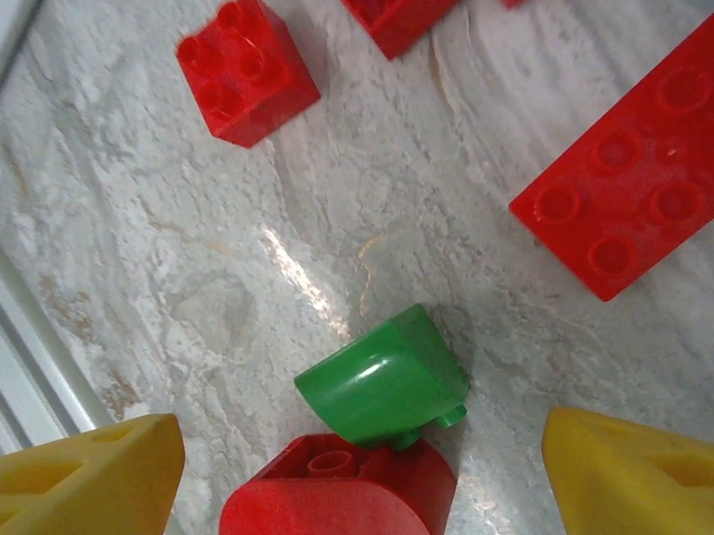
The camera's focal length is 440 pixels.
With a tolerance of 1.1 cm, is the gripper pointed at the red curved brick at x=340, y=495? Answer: No.
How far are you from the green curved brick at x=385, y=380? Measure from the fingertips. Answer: I estimate 1.9 cm.
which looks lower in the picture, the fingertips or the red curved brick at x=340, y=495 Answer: The red curved brick at x=340, y=495 is lower in the picture.
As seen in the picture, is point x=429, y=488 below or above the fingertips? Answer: In the picture, point x=429, y=488 is below the fingertips.
